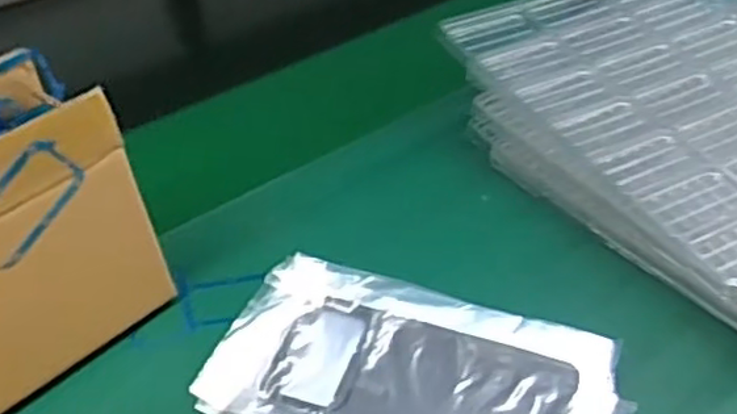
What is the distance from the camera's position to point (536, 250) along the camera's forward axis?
544 mm

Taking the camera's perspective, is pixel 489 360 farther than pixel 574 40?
No

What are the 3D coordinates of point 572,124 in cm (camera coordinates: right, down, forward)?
(13.4, -5.5, 53.2)

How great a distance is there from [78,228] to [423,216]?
0.224 meters

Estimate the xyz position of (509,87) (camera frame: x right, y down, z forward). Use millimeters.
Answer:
(97, -83, 563)

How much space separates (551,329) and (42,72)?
318 millimetres

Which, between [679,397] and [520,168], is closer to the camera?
[679,397]

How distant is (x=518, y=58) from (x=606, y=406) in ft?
0.900

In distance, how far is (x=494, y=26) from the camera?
61.8 cm

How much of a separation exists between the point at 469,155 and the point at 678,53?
174mm

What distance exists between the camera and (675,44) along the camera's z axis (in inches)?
23.62

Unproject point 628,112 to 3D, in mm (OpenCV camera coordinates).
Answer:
(177, -65, 545)

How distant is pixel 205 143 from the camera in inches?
32.35

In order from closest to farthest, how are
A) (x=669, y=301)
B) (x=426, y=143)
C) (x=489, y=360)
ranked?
(x=489, y=360) < (x=669, y=301) < (x=426, y=143)

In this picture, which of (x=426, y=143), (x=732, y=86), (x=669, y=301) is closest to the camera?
(x=669, y=301)

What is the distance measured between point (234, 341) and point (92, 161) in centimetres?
11.9

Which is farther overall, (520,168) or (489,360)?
(520,168)

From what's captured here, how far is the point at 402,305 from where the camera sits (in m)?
0.462

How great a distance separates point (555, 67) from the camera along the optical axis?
0.586 m

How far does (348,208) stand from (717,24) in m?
0.321

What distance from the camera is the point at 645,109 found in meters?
0.547

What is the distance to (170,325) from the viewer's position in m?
0.523

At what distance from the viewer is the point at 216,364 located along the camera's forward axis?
440mm
